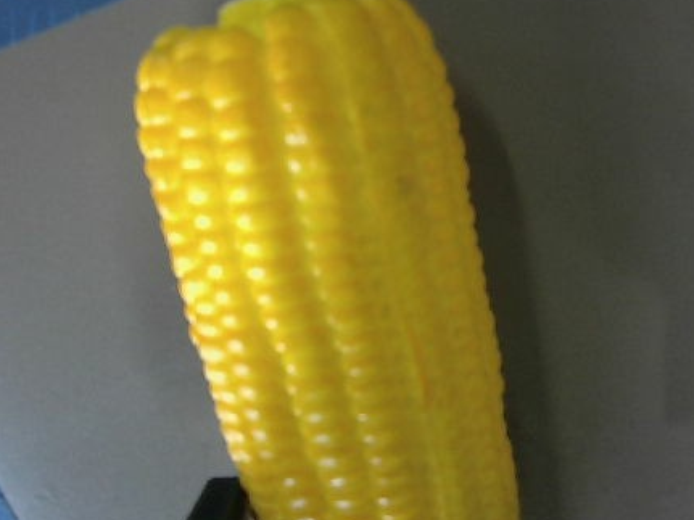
Query: Estimate the camera's range to the surface at <411, 44>.
Result: 11.3 centimetres.
Query: How much distance lies between the surface at <382, 290> and the surface at <524, 60>, point to point?
Result: 5.9 centimetres.
Query: Work out which of the surface at <396, 345> and the surface at <131, 66> is closer to the camera.
Result: The surface at <396, 345>.
Query: In this photo, does the surface at <382, 290> lie less than 6 centimetres from the point the shot was taken from? Answer yes or no.
Result: No.
Query: How far from the camera would you say the surface at <491, 379> is?
Result: 12.9 centimetres.
Query: Give the depth of the surface at <524, 60> relative to the camera.
Result: 14.0 centimetres.
Query: What depth would a depth sensor at the camera report for the surface at <82, 90>?
Result: 14.8 centimetres.
Query: Please determine how far apart the surface at <131, 66> and the surface at <491, 379> are.
Result: 9.0 centimetres.
